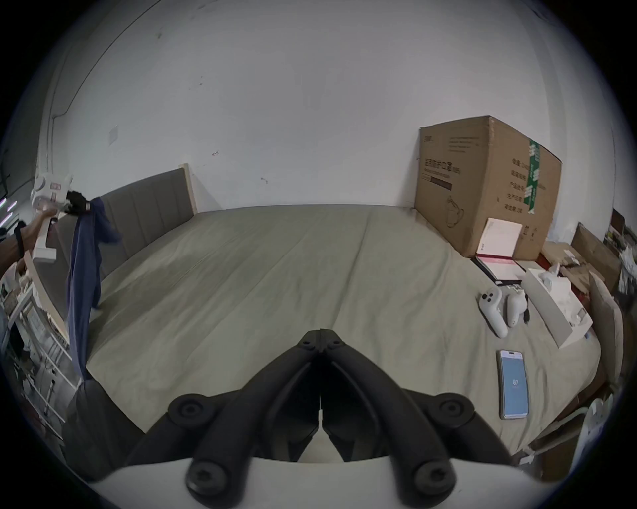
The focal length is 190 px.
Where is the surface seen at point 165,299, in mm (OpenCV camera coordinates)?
(-453, 131, 426)

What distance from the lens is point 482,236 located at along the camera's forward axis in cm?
49.3

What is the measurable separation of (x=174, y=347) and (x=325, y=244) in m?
0.550

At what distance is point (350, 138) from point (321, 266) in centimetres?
77.7

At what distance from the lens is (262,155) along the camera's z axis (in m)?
0.963

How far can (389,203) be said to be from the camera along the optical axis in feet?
3.500

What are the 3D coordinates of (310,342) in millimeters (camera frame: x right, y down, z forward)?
(-5, 47, 94)

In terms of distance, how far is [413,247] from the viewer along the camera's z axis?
2.015 ft

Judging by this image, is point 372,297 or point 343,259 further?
point 343,259

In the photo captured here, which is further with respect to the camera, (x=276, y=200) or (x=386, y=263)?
(x=276, y=200)

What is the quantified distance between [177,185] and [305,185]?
84.2cm

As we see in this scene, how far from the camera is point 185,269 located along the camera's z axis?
0.561 metres

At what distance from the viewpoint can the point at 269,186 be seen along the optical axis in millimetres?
1055

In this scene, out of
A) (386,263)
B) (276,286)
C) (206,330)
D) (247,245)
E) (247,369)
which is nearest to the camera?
(247,369)

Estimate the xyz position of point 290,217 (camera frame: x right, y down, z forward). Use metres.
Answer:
(-0.143, -0.189, 0.943)

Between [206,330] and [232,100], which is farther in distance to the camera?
[232,100]

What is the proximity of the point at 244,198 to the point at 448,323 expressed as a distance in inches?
46.68

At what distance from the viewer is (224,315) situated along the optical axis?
1.262 feet

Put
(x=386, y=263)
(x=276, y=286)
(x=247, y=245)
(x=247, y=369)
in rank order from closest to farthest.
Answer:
1. (x=247, y=369)
2. (x=276, y=286)
3. (x=386, y=263)
4. (x=247, y=245)

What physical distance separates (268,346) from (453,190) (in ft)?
2.750

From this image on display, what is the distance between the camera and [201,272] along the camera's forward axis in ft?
1.789

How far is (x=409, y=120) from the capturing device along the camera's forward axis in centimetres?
80.1

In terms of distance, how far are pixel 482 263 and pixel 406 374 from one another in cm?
51.3
